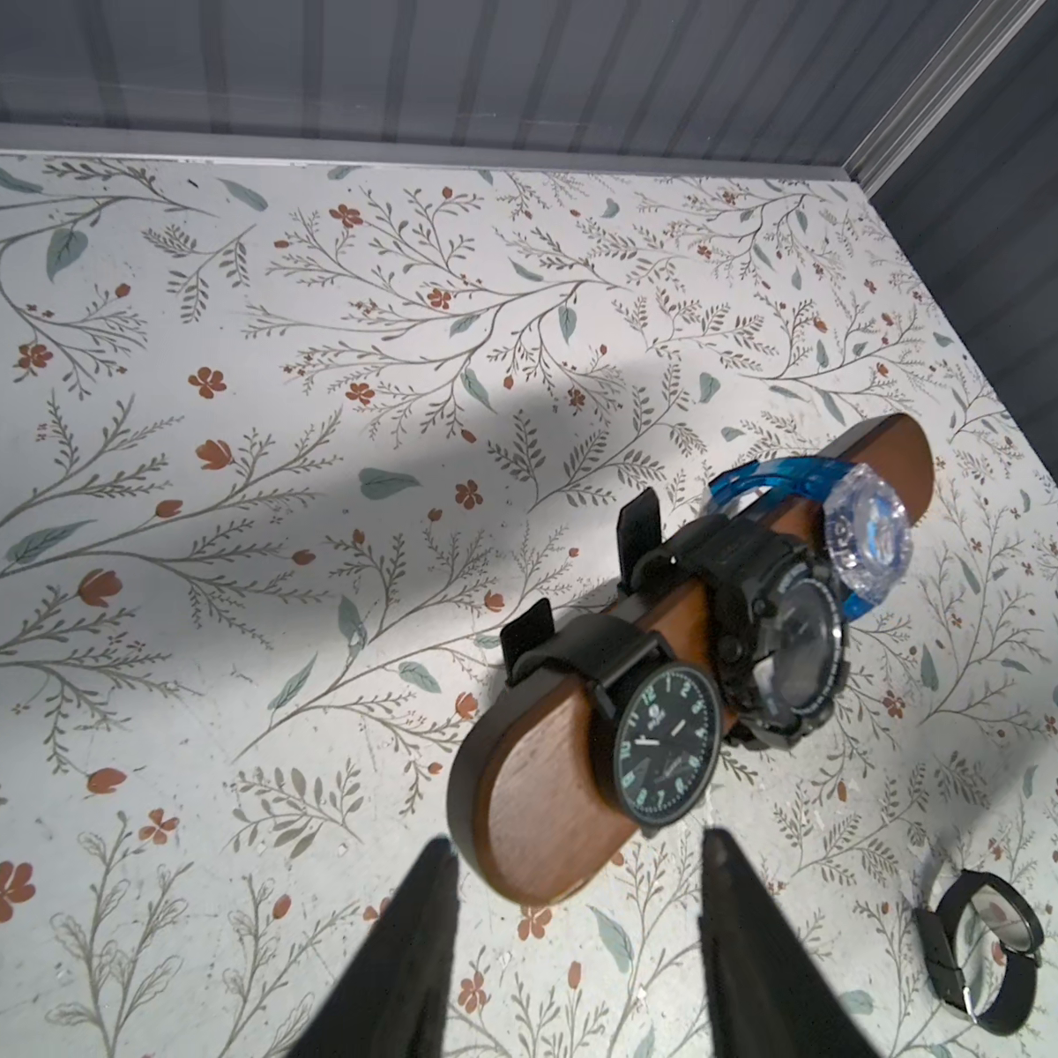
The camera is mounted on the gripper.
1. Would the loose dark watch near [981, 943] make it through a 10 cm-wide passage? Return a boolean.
True
